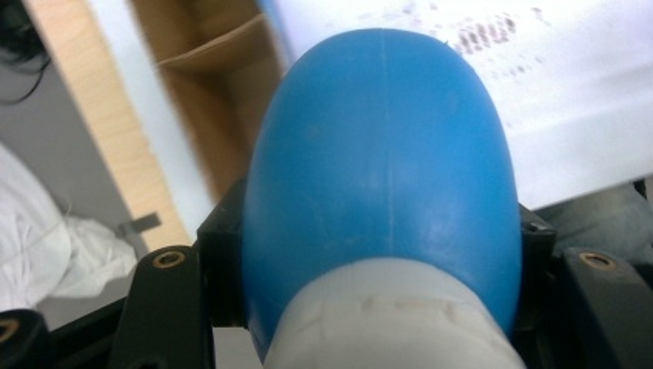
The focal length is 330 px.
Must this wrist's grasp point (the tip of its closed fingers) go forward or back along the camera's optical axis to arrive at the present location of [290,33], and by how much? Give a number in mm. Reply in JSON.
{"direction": "forward", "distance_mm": 294}

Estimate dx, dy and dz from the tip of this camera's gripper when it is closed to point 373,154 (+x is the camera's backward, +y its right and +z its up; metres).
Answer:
(0.047, -0.001, 0.012)

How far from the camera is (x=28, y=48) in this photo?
3.635 feet

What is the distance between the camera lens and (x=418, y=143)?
66mm

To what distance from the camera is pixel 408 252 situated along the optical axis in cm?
6.2

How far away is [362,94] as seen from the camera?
70 millimetres

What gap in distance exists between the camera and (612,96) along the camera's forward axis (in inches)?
16.10

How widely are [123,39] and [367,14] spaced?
311mm

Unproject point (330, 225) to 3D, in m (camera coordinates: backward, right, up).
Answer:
(-0.064, 0.001, -0.008)

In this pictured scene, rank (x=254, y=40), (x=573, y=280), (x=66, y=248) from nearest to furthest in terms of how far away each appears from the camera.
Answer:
(x=573, y=280) < (x=254, y=40) < (x=66, y=248)

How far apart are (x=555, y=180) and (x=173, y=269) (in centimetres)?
49.6

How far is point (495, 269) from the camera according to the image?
0.067 metres

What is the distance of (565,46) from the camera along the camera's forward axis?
1.307 feet

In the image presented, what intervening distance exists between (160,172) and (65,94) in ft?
3.194

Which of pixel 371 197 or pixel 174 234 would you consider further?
pixel 174 234

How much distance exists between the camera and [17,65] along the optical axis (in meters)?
1.122

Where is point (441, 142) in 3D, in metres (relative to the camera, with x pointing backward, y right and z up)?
(-0.067, 0.023, 0.008)

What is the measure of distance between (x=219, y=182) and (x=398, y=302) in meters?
0.280

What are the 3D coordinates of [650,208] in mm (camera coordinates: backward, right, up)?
(-511, 502, -38)

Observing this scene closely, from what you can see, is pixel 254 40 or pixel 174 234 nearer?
pixel 254 40

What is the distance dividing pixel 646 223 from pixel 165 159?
725mm

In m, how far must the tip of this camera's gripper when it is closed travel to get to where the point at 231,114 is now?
0.329

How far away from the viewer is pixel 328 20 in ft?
1.317

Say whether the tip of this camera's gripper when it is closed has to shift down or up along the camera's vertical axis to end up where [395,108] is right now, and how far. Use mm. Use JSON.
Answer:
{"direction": "up", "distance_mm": 22}

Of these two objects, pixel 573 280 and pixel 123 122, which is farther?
pixel 123 122

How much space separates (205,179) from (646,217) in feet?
2.108

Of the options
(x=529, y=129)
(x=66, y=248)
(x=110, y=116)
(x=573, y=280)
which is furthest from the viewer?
(x=66, y=248)
